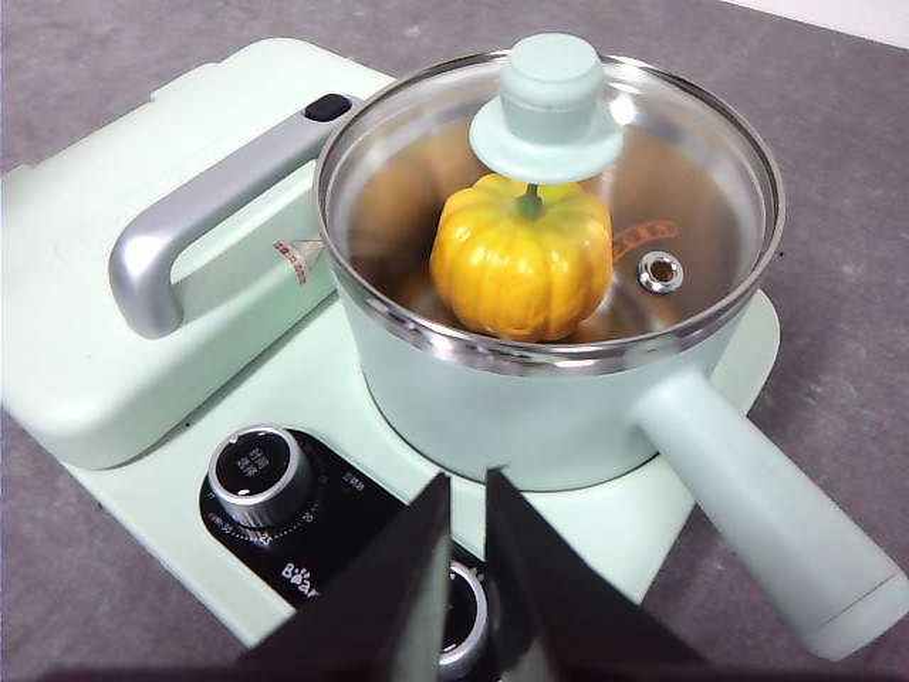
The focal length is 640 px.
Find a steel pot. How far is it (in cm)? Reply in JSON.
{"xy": [570, 412], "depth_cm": 20.1}
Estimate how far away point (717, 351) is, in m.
0.20
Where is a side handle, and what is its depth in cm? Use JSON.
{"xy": [825, 574], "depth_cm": 16.2}
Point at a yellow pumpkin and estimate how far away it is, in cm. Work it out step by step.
Pixel: (519, 262)
Edge pixels: (433, 248), (611, 270)
Size in the image = sqrt((611 - 433)**2 + (270 - 248)**2) = 179 px
True size ~ 7.6 cm
Depth = focal length * true size / size in the image = 640 * 7.6 / 179 = 27.2 cm
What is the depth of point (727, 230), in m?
0.23
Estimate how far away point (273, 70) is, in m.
0.38
